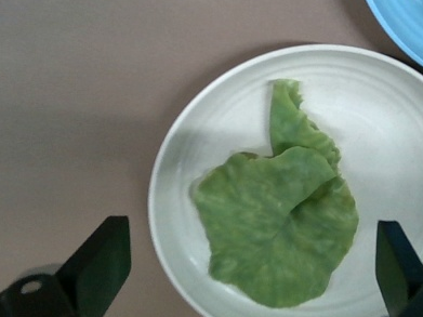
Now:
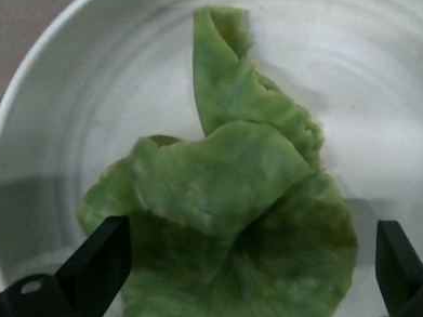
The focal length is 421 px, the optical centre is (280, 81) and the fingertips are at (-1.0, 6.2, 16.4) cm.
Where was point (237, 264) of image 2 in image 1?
[288, 228]
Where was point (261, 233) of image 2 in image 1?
[303, 210]
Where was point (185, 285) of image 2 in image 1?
[256, 240]
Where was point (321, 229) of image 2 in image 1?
[338, 209]
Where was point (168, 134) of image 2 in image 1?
[250, 151]
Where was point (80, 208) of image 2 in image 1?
[195, 194]
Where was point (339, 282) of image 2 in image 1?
[345, 244]
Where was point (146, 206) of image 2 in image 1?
[236, 193]
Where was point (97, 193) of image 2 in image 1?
[206, 185]
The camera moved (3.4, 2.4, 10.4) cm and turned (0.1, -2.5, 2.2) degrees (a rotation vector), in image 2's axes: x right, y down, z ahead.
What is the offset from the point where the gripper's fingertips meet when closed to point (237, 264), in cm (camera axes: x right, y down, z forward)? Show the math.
Same point in image 1: (288, 228)
Lens distortion: small
With the camera's turn undone = (288, 228) rotated by (-0.1, 2.5, -2.2) degrees = (312, 228)
Shift in x = 312 − 237 = 75 px
Pixels from centre = 312 − 280 = 32 px
Depth = (focal length × move right − pixels from centre × move ahead) / shift = (421 × 3.4 − 32 × 10.4) / 75 = (1431.4 − 332.8) / 75 = 1098.6 / 75 = 14.6 cm
Right of the camera = (x − centre x) × depth / focal length = (237 − 280) × 14.6 / 421 = -1.5 cm
Down from the camera = (y − centre y) × depth / focal length = (264 − 81) × 14.6 / 421 = 6.3 cm
From the fingertips = (right, down, depth) − fingertips = (-1.5, 6.3, 14.6) − (-1.0, 6.2, 16.4) = (-0.5, 0.1, -1.8) cm
Would the fingertips close on that exact spot? yes
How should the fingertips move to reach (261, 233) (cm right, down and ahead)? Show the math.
Same point in image 1: (303, 210)
Lens distortion: small
With the camera's turn undone = (303, 210) rotated by (-0.1, 2.5, -2.2) degrees = (326, 210)
Shift in x = 326 − 261 = 65 px
Pixels from centre = 326 − 280 = 46 px
Depth = (focal length × move right − pixels from centre × move ahead) / shift = (421 × 3.4 − 46 × 10.4) / 65 = (1431.4 − 478.4) / 65 = 953 / 65 = 14.7 cm
Right of the camera = (x − centre x) × depth / focal length = (261 − 280) × 14.7 / 421 = -0.7 cm
Down from the camera = (y − centre y) × depth / focal length = (233 − 81) × 14.7 / 421 = 5.3 cm
From the fingertips = (right, down, depth) − fingertips = (-0.7, 5.3, 14.7) − (-1.0, 6.2, 16.4) = (0.3, -0.9, -1.7) cm
Would the fingertips close on that exact spot? maybe
